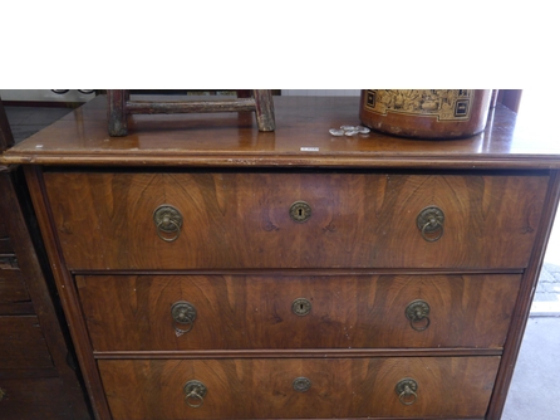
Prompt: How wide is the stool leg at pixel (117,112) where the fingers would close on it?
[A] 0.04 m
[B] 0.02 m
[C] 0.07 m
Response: A

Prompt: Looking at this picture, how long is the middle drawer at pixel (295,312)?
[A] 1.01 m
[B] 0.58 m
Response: A

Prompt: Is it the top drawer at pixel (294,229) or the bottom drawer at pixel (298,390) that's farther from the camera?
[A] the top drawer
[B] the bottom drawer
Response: B

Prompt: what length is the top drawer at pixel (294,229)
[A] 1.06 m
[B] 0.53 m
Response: A

